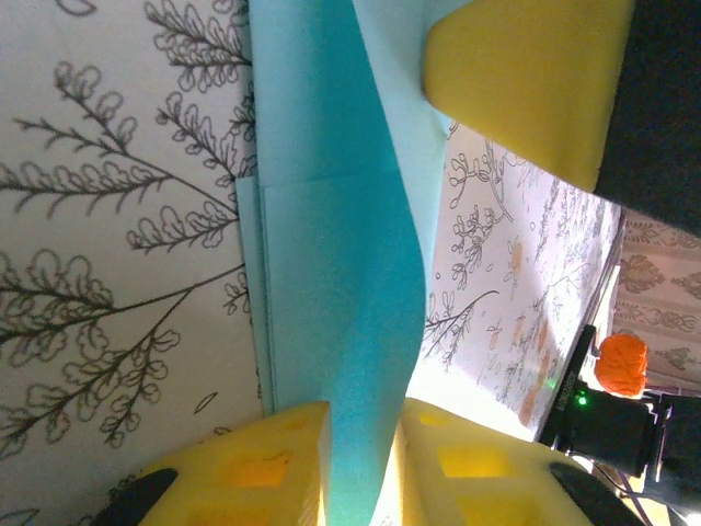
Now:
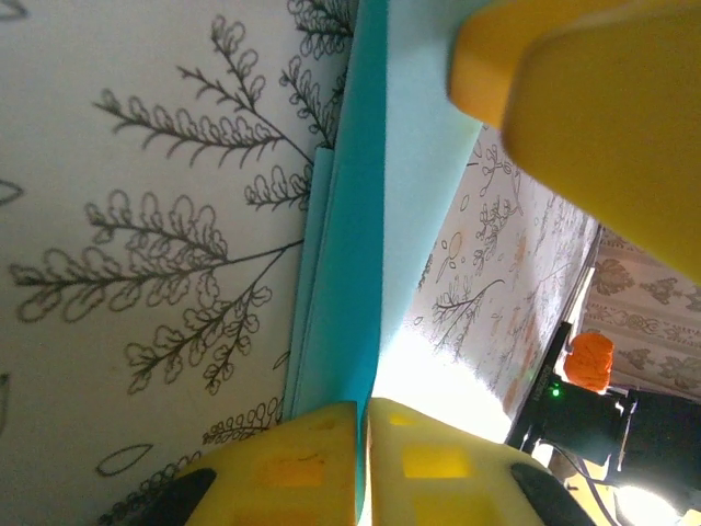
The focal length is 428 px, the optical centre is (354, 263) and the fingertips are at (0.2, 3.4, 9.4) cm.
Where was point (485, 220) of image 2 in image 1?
[462, 232]
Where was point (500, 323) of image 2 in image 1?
[499, 336]
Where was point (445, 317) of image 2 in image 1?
[424, 336]
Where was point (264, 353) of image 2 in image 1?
[179, 398]
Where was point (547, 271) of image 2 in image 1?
[556, 275]
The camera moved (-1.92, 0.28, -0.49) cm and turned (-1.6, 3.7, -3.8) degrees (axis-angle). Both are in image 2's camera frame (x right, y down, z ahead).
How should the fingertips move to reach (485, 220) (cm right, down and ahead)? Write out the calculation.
In image 1: (462, 232)
Lens distortion: small
Without the rotation = (462, 232) rotated by (1.6, -3.7, 3.8) degrees = (435, 227)
Parallax in x = 435 - 485 = -50 px
Pixels from centre = 435 - 354 = 81 px
Depth = (focal length * move right - pixels from centre * move ahead) / parallax = (428 * (-1.92) - 81 * (-0.49)) / (-50) = (-821.76 - (-39.69)) / (-50) = -782.07 / (-50) = 15.6 cm
Right of the camera = (x - centre x) * depth / focal length = (485 - 354) * 15.6 / 428 = 4.8 cm
Down from the camera = (y - centre y) * depth / focal length = (220 - 263) * 15.6 / 428 = -1.6 cm
From the fingertips = (right, down, depth) - fingertips = (4.8, -1.6, 15.6) - (0.2, 3.4, 9.4) = (4.6, -5.0, 6.2) cm
Would the fingertips close on that exact spot? no
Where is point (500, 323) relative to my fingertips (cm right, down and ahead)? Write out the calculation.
In image 1: (499, 336)
Lens distortion: small
Without the rotation = (499, 336) rotated by (1.6, -3.7, 3.8) degrees = (464, 331)
Parallax in x = 464 - 500 = -36 px
Pixels from centre = 464 - 354 = 110 px
Depth = (focal length * move right - pixels from centre * move ahead) / parallax = (428 * (-1.92) - 110 * (-0.49)) / (-36) = (-821.76 - (-53.9)) / (-36) = -767.86 / (-36) = 21.3 cm
Right of the camera = (x - centre x) * depth / focal length = (500 - 354) * 21.3 / 428 = 7.3 cm
Down from the camera = (y - centre y) * depth / focal length = (323 - 263) * 21.3 / 428 = 3.0 cm
From the fingertips = (right, down, depth) - fingertips = (7.3, 3.0, 21.3) - (0.2, 3.4, 9.4) = (7.1, -0.4, 11.9) cm
Would the fingertips close on that exact spot? no
